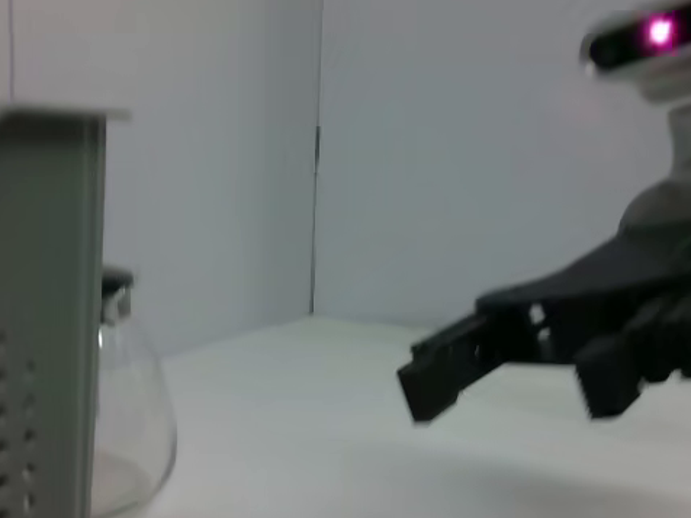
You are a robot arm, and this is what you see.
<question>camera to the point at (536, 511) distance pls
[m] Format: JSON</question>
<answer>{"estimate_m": 0.468}</answer>
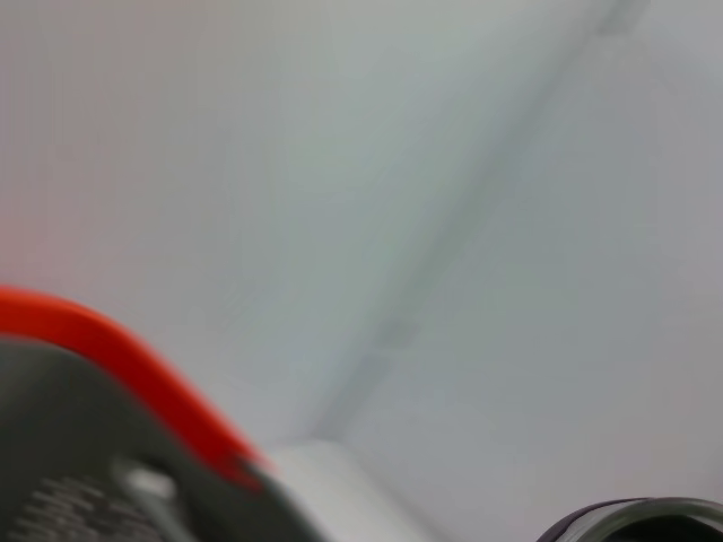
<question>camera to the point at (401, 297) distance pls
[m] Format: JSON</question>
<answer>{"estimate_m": 0.810}</answer>
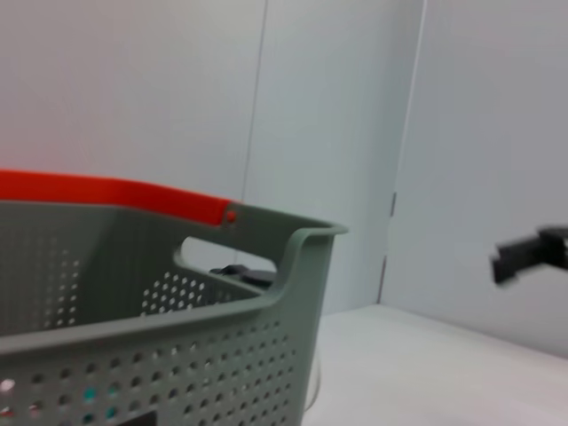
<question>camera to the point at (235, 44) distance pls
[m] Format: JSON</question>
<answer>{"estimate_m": 0.612}</answer>
